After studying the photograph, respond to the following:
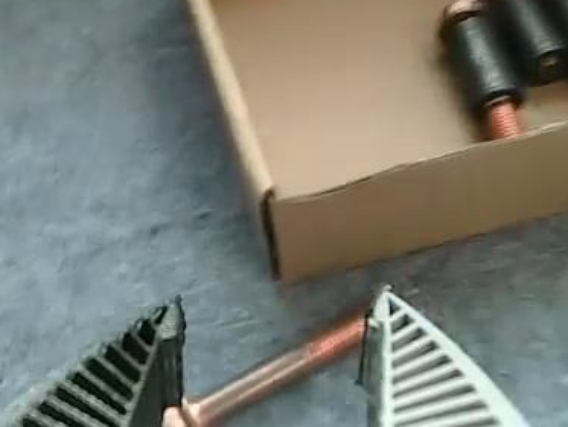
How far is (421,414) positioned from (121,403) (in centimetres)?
4.3

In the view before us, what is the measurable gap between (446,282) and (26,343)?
0.133 m

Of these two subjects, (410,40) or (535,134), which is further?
(410,40)

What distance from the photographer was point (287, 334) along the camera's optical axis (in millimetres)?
209

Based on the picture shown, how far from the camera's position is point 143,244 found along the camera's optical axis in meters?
0.231

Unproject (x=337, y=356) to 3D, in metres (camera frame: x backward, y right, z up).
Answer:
(-0.204, 0.015, -0.042)

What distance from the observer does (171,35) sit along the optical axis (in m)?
0.289

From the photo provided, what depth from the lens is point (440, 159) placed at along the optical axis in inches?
7.12

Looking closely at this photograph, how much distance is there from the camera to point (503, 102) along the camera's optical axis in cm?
23.6

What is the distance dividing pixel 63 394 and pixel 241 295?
0.119m

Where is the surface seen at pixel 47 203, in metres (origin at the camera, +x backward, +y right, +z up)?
(-0.244, -0.086, 0.004)

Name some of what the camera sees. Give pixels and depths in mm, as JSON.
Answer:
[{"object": "loose copper bolt", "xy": [262, 380], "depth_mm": 193}, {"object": "box", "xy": [468, 188], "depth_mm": 196}]

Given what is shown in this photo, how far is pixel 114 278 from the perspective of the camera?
0.736 ft

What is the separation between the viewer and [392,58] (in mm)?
267

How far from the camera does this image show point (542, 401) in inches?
7.62

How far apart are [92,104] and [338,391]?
0.150 meters

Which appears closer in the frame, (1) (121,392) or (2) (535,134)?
(1) (121,392)

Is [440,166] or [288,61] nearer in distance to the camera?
[440,166]
